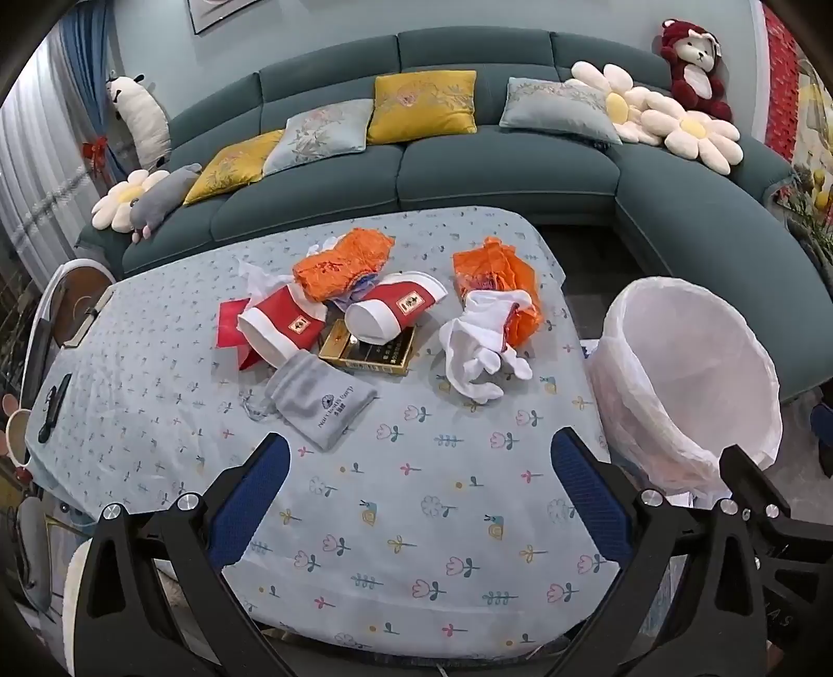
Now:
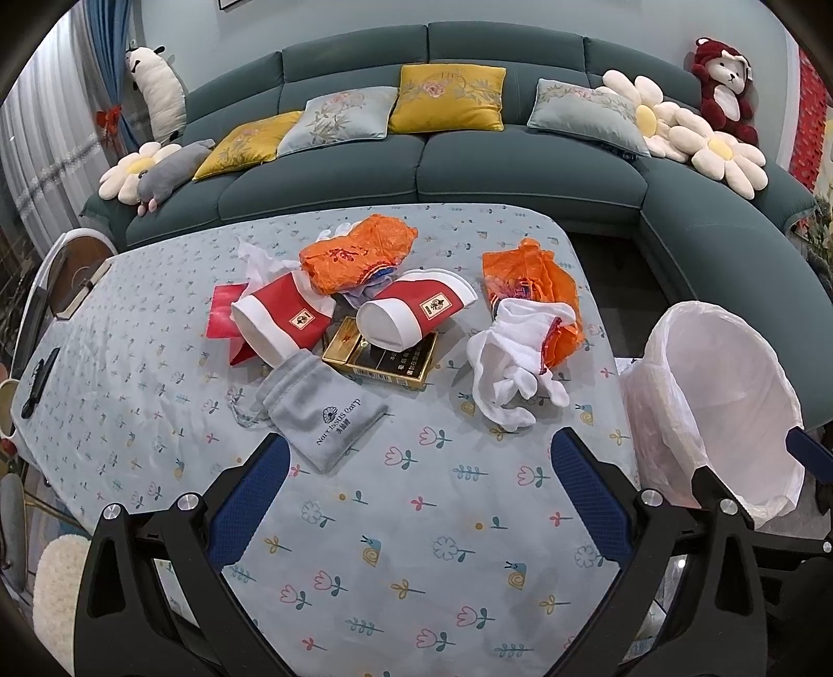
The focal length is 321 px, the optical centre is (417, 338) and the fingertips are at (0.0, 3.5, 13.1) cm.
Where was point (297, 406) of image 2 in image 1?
[300, 397]
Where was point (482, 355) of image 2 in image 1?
[451, 340]
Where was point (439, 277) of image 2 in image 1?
[413, 279]
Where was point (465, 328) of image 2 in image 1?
[439, 320]
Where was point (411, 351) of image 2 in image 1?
[393, 343]
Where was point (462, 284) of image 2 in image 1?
[433, 282]
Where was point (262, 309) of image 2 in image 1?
[265, 319]
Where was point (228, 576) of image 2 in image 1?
[248, 551]
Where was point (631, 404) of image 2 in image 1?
[596, 375]
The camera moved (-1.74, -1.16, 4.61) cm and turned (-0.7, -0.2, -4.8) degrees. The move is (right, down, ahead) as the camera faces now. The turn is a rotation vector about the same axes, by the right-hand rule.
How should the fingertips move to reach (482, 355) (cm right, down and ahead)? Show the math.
In image 1: (451, 340)
Lens distortion: small
Without the rotation = (451, 340) rotated by (0.7, 0.2, 4.8) degrees = (452, 339)
Parallax in x = 452 - 482 = -30 px
Pixels from centre = 452 - 417 = 35 px
Depth = (focal length * move right - pixels from centre * move ahead) / parallax = (321 * (-1.74) - 35 * 4.61) / (-30) = (-558.54 - 161.35) / (-30) = -719.89 / (-30) = 24.0 cm
Right of the camera = (x - centre x) * depth / focal length = (482 - 417) * 24.0 / 321 = 4.9 cm
Down from the camera = (y - centre y) * depth / focal length = (355 - 338) * 24.0 / 321 = 1.3 cm
Offset = (right, down, depth) - fingertips = (4.9, 1.3, 24.0) - (0.0, 3.5, 13.1) = (4.9, -2.2, 10.9) cm
Is that point where the fingertips would close? no
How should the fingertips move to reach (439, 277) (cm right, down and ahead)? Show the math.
In image 1: (413, 279)
Lens distortion: small
Without the rotation = (413, 279) rotated by (0.7, 0.2, 4.8) degrees = (419, 275)
Parallax in x = 419 - 439 = -20 px
Pixels from centre = 419 - 417 = 2 px
Depth = (focal length * move right - pixels from centre * move ahead) / parallax = (321 * (-1.74) - 2 * 4.61) / (-20) = (-558.54 - 9.22) / (-20) = -567.76 / (-20) = 28.4 cm
Right of the camera = (x - centre x) * depth / focal length = (439 - 417) * 28.4 / 321 = 1.9 cm
Down from the camera = (y - centre y) * depth / focal length = (277 - 338) * 28.4 / 321 = -5.4 cm
Offset = (right, down, depth) - fingertips = (1.9, -5.4, 28.4) - (0.0, 3.5, 13.1) = (1.9, -8.9, 15.3) cm
Is that point where the fingertips would close? no
